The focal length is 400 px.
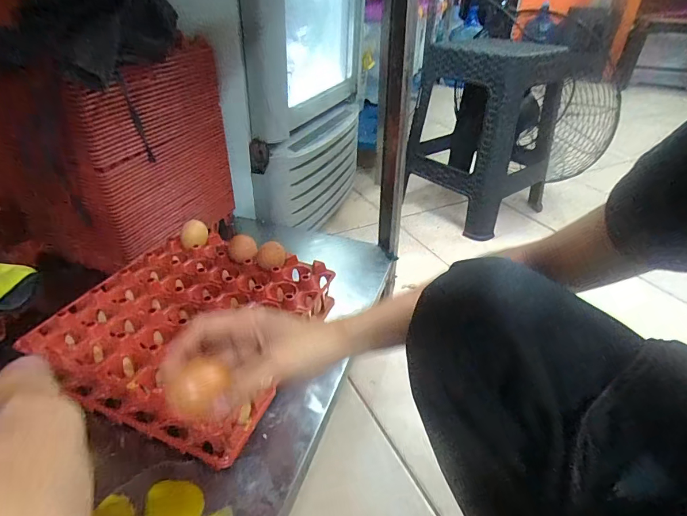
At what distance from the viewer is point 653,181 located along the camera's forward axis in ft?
0.998

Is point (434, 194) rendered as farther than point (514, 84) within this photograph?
Yes

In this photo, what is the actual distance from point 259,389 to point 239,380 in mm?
17

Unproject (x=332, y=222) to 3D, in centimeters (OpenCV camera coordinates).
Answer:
(-3.3, -10.6, 117.8)

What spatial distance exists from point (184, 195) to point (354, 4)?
84.3 cm

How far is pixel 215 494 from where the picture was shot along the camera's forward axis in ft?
1.396

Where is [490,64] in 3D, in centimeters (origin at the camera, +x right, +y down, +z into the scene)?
(34.6, -45.6, 94.1)

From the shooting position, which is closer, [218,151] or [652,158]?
[652,158]

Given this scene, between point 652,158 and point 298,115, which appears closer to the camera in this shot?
point 652,158

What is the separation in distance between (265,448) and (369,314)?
0.232m

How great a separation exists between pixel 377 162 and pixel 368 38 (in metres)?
0.451

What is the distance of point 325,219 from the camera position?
1.143 metres

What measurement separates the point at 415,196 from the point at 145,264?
979 mm

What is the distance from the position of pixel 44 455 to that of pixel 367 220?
1.142 m

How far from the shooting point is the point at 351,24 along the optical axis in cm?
121.1

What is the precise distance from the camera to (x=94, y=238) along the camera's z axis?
2.109ft

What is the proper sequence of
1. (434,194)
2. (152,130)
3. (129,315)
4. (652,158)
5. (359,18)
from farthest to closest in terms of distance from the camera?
(434,194), (359,18), (152,130), (129,315), (652,158)

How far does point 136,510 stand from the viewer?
1.355ft

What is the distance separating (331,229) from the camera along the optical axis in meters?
1.173

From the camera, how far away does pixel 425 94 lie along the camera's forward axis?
115.3 centimetres

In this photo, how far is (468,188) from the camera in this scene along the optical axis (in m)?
1.130

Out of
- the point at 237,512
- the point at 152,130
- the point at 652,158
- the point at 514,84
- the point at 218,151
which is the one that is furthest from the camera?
the point at 514,84

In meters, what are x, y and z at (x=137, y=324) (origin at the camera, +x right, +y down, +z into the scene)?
(-0.264, 0.085, 0.512)
